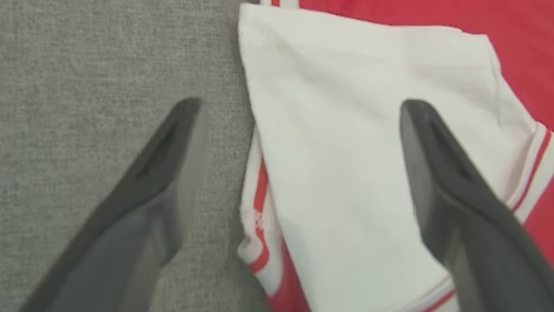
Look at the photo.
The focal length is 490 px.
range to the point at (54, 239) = 14.1 cm.
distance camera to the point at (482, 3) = 24.7 cm.
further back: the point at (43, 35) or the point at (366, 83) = The point at (366, 83).
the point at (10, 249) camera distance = 13.6 cm.
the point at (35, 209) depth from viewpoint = 14.0 cm.
